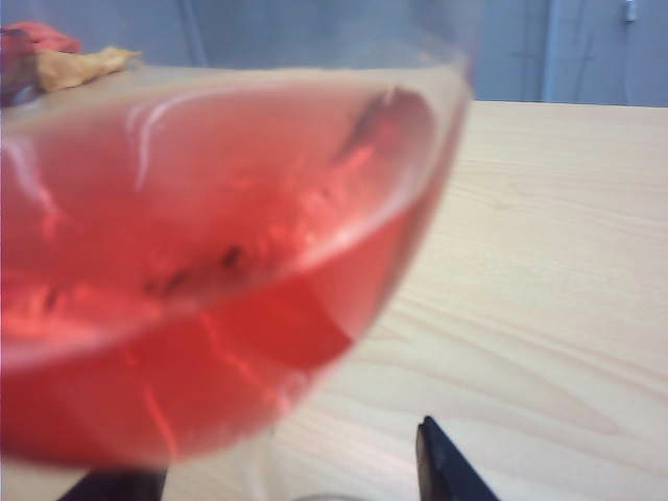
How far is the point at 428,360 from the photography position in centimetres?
19.7

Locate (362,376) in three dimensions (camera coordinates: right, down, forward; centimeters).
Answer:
(0.9, 5.2, 19.5)

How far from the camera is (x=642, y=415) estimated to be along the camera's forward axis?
0.535 ft

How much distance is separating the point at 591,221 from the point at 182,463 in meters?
0.241

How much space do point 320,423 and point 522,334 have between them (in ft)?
0.305

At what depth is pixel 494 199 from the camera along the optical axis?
30.8 cm

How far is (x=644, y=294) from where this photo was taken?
21.4 centimetres

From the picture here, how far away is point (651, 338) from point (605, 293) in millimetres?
31

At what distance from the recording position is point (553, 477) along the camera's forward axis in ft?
0.489

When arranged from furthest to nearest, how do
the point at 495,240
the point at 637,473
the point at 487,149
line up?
the point at 487,149
the point at 495,240
the point at 637,473

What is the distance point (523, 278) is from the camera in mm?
235

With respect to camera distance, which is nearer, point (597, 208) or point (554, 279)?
point (554, 279)

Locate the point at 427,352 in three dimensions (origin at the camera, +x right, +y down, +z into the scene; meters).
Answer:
(0.037, 0.044, 0.201)

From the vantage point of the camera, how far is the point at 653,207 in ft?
0.902

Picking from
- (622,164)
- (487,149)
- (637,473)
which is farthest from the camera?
(487,149)

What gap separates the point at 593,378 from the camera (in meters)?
0.179

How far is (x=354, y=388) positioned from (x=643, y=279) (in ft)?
0.480

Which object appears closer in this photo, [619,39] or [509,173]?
[509,173]

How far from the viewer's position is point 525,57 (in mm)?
1462

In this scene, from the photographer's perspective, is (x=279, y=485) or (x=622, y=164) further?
(x=622, y=164)

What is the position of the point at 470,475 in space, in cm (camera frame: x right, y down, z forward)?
(2.3, 3.9, 8.3)

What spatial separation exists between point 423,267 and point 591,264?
8.2 centimetres

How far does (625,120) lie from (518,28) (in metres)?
1.216
